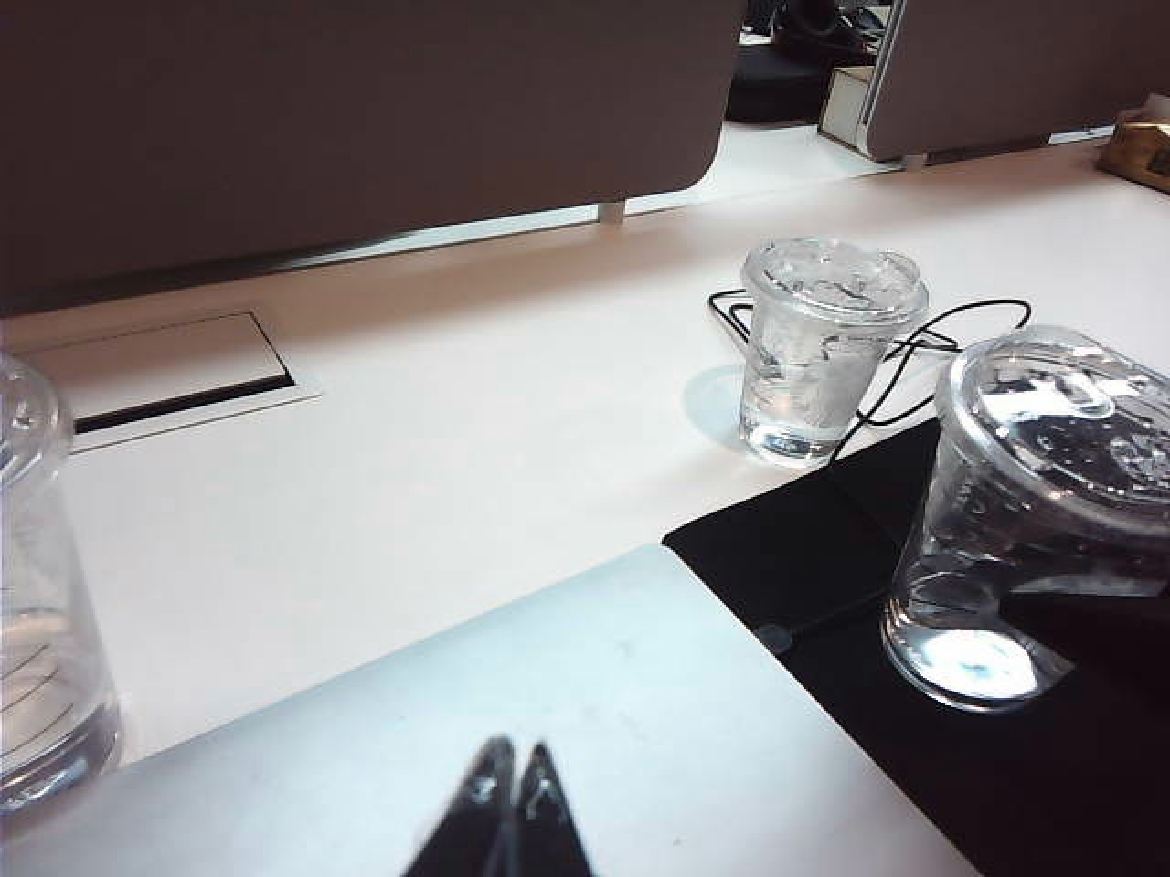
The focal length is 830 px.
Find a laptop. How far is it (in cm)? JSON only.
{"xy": [602, 731], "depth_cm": 30.8}
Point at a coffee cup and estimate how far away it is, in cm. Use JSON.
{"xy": [1035, 494], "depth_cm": 24.8}
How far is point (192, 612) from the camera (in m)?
0.354
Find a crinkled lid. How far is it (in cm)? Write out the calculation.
Pixel: (832, 278)
Edges: (746, 260), (926, 302)
Apparent size = √((926 − 746)² + (302 − 260)²) = 185 px
Physical size ≈ 9.4 cm
Depth = focal length × physical size / apparent size = 830 × 9.4 / 185 = 42.2 cm
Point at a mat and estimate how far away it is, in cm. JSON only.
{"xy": [1095, 784], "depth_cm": 32.8}
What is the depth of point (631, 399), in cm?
51.4
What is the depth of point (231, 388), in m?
0.481
